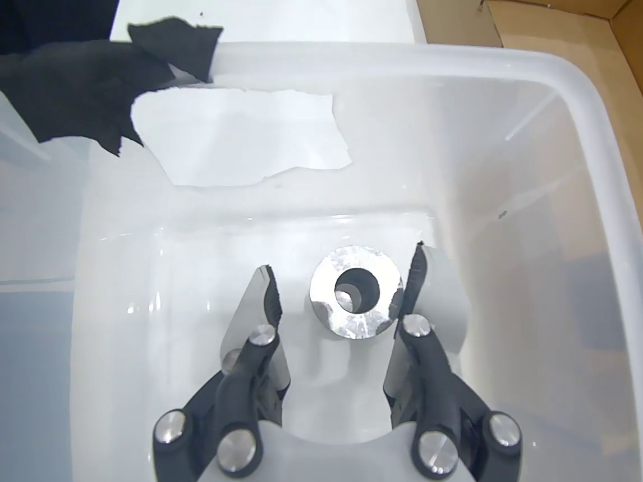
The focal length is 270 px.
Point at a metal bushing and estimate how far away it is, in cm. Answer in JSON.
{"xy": [357, 286], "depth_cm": 11.5}
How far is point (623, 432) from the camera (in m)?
0.067
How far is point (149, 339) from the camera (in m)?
0.145
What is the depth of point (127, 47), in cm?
6.4
